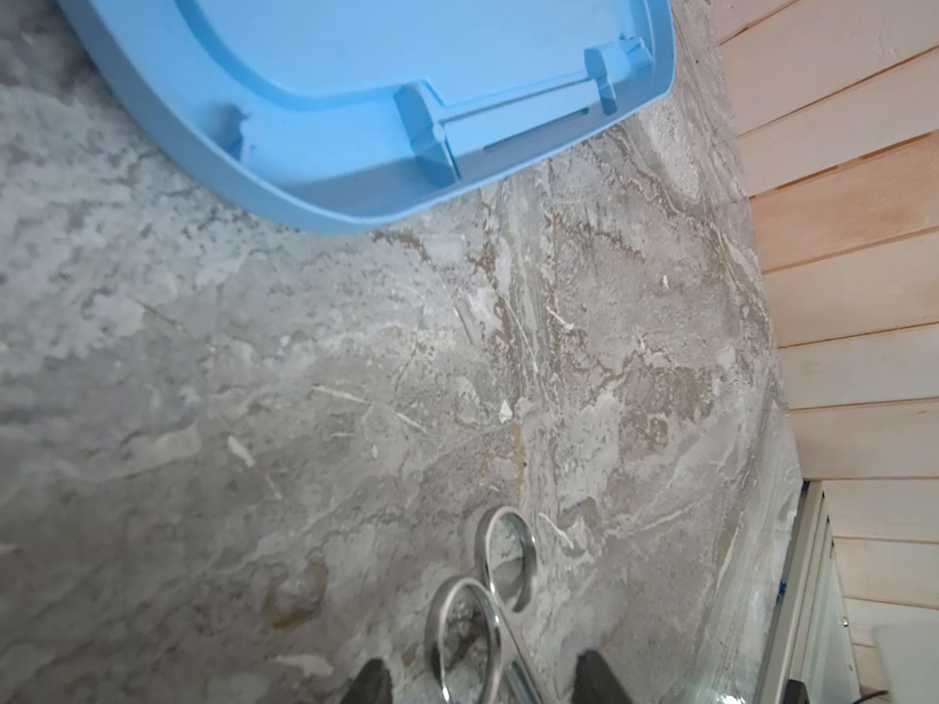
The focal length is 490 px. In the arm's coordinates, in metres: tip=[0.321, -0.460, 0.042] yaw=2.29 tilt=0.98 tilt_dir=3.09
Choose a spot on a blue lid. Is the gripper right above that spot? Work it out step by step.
Blue lid: pixel (344, 88)
Going straight down, the gripper lands at: (393, 654)
Offset right in the picture ≈ -0.025 m
Offset up in the picture ≈ 0.116 m
Picture right, in the arm's axes = (cos(yaw), sin(yaw)) = (cos(2.29), sin(2.29)) = (-0.659, 0.752)
Picture up, in the arm's axes = (-sin(yaw), cos(yaw)) = (-0.752, -0.659)
Move = offset right × picture right + offset up × picture up = -0.025 × (-0.659, 0.752) + 0.116 × (-0.752, -0.659) = (-0.071, -0.095) m
Target = tip + move = (0.321, -0.460) + (-0.071, -0.095) = (0.250, -0.555) m
Distance to move = √((-0.071)² + (-0.095)²) = 0.119 m
Lined up (within 0.02 m)? 0.119 ≥ 0.02, so no
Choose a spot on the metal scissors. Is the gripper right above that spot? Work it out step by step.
Metal scissors: pixel (508, 666)
Going straight down, the gripper lands at: (393, 654)
Offset right in the picture ≈ 0.040 m
Offset up in the picture ≈ -0.011 m
Picture right, in the arm's axes = (cos(yaw), sin(yaw)) = (cos(2.29), sin(2.29)) = (-0.659, 0.752)
Picture up, in the arm's axes = (-sin(yaw), cos(yaw)) = (-0.752, -0.659)
Move = offset right × picture right + offset up × picture up = 0.040 × (-0.659, 0.752) + (-0.011) × (-0.752, -0.659) = (-0.018, 0.037) m
Target = tip + move = (0.321, -0.460) + (-0.018, 0.037) = (0.303, -0.423) m
Distance to move = √((-0.018)² + 0.037²) = 0.041 m
Lined up (within 0.02 m)? 0.041 ≥ 0.02, so no
